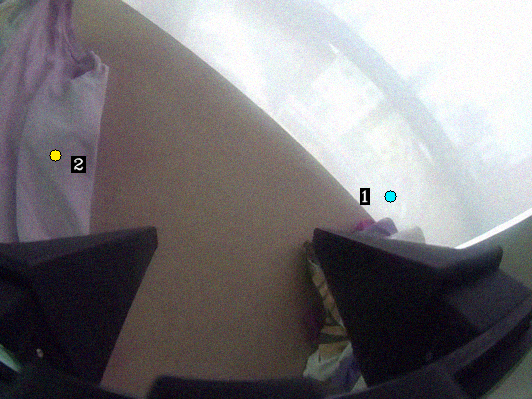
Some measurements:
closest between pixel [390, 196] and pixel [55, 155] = pixel [55, 155]
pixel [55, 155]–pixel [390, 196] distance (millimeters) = 830
